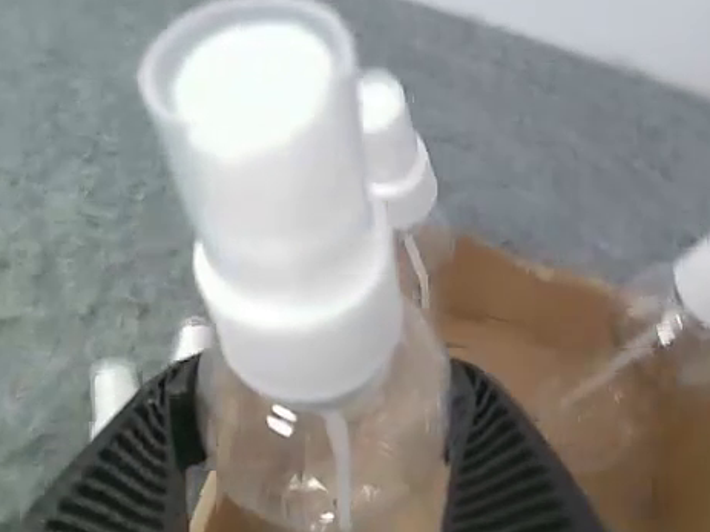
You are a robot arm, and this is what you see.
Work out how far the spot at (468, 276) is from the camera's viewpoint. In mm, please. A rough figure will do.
357 mm
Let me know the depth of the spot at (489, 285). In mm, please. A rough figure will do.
356 mm
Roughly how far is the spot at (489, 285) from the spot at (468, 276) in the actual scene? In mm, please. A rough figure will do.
12 mm
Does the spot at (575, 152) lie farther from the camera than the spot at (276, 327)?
Yes
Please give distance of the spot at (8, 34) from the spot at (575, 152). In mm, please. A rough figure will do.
382 mm
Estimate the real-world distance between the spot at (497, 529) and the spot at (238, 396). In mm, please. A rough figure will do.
45 mm
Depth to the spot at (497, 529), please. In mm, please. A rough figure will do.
89 mm
